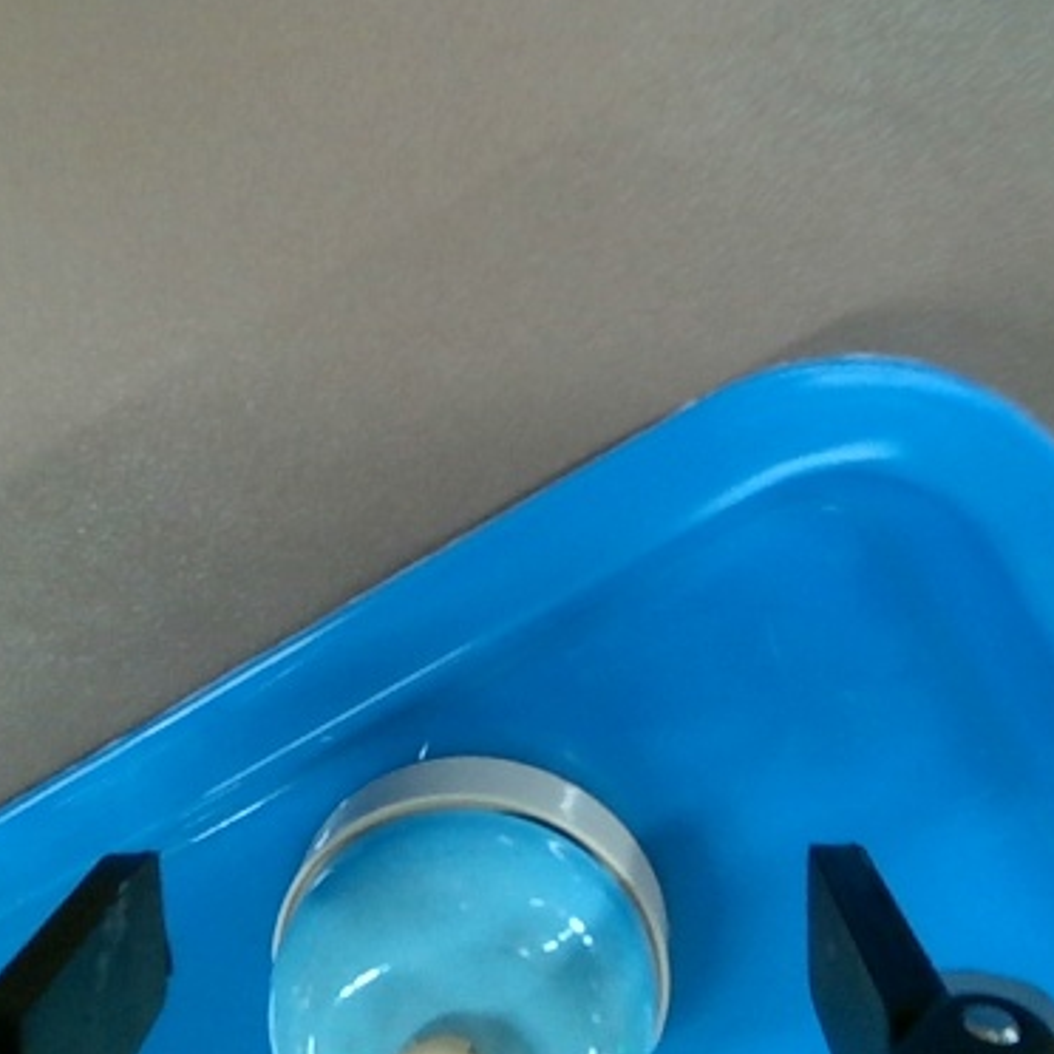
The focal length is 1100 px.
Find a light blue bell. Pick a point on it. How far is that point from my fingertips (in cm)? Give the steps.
Where the fingertips would meet: at (483, 868), depth ≈ 16.4 cm
Light blue bell: at (466, 959), depth ≈ 15.0 cm
Ahead = object depth - fingertip depth = 15.0 - 16.4 = -1.4 cm
Right of the fingertips ≈ -0.2 cm
Down from the fingertips ≈ 0.8 cm
Total distance = sqrt(ahead^2 + right^2 + down^2) = sqrt((-1.4)^2 + (-0.2)^2 + 0.8^2) = 1.6 cm
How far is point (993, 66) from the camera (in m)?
0.161
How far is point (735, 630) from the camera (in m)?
0.175
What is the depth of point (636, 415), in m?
0.173
